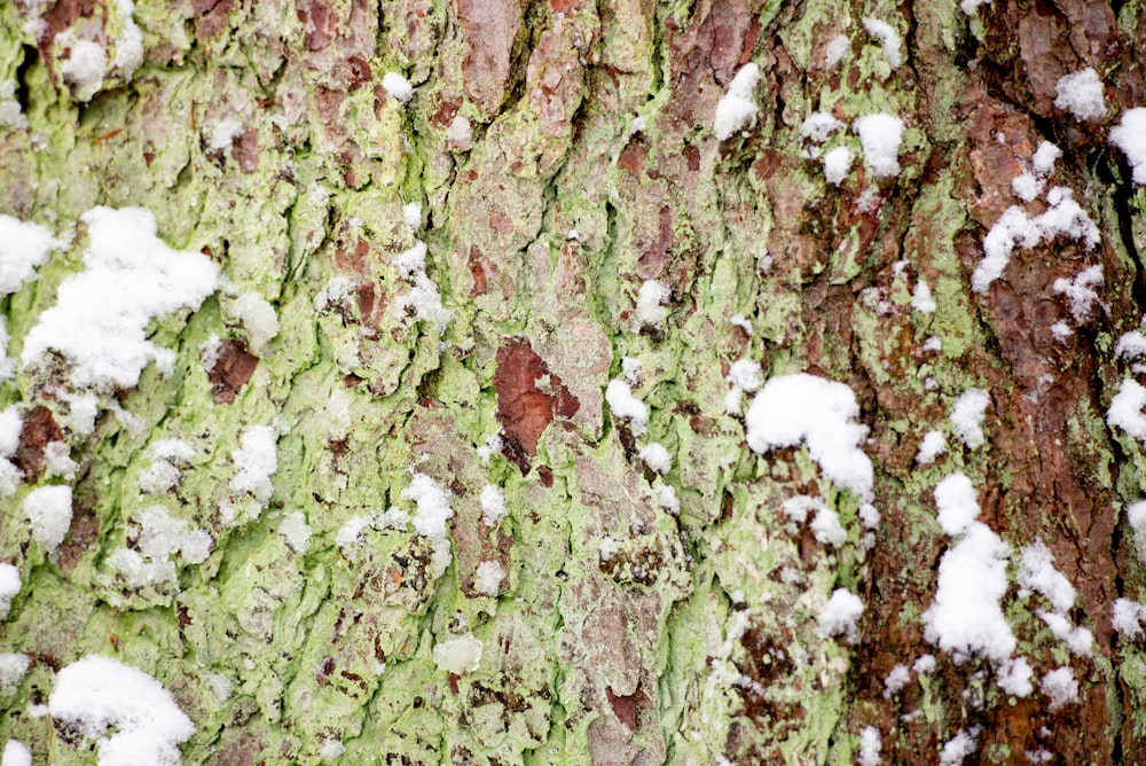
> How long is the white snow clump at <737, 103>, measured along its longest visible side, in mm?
22 millimetres.
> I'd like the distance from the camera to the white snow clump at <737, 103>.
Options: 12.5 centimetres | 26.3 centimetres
26.3 centimetres
